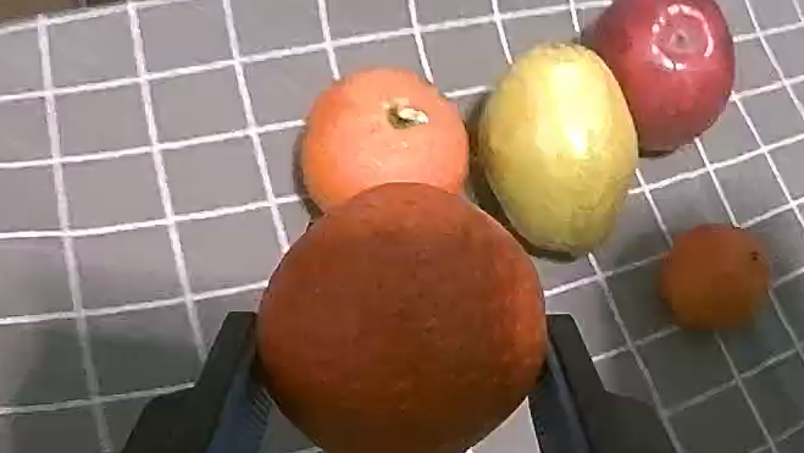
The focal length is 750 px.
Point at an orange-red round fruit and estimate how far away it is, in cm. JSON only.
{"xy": [402, 325], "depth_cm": 9.6}
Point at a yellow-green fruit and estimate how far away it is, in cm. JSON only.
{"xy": [558, 137], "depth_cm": 26.5}
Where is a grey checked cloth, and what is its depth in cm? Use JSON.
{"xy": [43, 209], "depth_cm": 25.9}
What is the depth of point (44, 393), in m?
0.222
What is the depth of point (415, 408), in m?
0.094
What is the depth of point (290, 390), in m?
0.100
